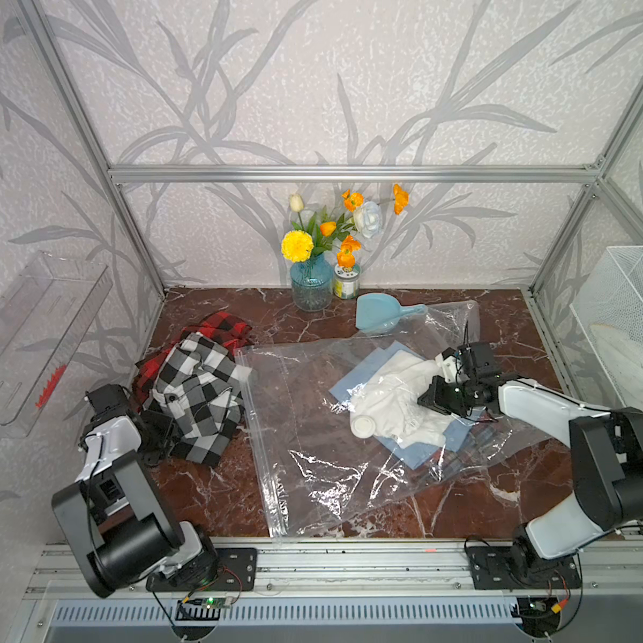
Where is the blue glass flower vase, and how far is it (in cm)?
(311, 292), 110.9 cm
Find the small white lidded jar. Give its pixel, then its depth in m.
(346, 286), 1.175 m
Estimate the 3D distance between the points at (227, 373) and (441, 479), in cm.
54.2
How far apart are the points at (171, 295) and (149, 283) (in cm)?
7.3
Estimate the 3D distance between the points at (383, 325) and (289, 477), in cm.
47.1
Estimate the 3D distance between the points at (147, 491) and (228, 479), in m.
0.447
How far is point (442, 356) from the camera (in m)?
0.912
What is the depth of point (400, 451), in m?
0.868
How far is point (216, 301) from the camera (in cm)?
120.5
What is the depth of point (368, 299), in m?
1.207
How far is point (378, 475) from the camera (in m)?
0.818
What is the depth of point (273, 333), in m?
1.128
